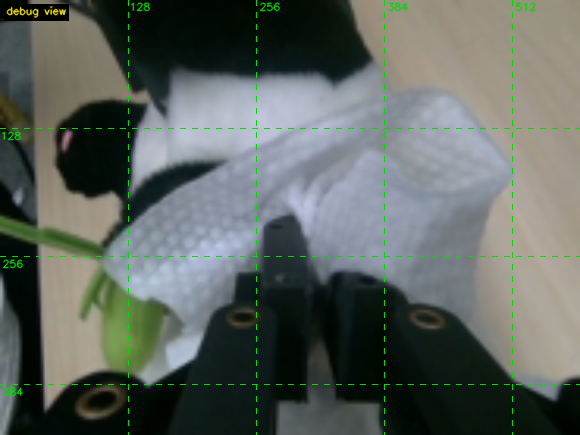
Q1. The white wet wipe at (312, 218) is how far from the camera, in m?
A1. 0.106

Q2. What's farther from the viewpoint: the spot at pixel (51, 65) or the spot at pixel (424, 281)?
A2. spot at pixel (51, 65)

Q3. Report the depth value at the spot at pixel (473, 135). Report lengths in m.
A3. 0.118

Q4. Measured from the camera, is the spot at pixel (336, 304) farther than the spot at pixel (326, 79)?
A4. No.

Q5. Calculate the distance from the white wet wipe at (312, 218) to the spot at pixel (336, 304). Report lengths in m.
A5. 0.026

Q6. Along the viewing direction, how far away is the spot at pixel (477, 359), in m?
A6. 0.062

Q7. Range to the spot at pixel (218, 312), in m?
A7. 0.073

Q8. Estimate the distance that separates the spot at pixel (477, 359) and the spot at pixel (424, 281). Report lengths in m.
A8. 0.037

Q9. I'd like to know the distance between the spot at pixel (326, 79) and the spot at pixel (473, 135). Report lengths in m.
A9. 0.047

